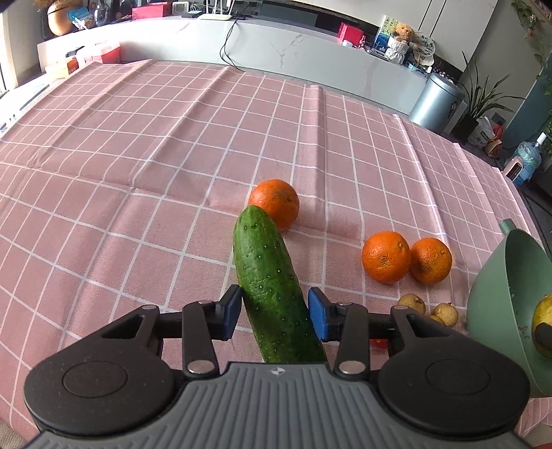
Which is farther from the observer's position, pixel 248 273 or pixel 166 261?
pixel 166 261

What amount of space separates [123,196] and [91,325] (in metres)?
0.123

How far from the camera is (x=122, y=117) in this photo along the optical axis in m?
0.279

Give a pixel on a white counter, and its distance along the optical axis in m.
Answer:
(276, 45), 1.225 m

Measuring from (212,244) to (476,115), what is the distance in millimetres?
2135

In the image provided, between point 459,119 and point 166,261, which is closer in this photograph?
point 166,261

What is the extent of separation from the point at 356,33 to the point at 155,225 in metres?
1.682

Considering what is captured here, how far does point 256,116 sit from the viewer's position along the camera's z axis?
32.4cm

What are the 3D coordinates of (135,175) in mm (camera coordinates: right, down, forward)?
(-142, -55, 225)

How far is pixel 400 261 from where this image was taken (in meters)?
0.192

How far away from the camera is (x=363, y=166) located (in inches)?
12.10

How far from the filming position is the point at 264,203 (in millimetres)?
197

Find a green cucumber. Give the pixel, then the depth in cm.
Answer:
[273, 280], 14.2 cm

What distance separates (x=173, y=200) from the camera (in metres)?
0.219

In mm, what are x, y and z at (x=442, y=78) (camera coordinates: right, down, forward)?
(999, -918, 1103)

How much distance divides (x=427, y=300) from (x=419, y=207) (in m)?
0.128

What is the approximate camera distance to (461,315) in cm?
20.9

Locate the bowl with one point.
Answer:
(500, 294)

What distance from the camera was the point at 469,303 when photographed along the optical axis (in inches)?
7.82

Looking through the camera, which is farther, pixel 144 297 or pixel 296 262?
pixel 296 262
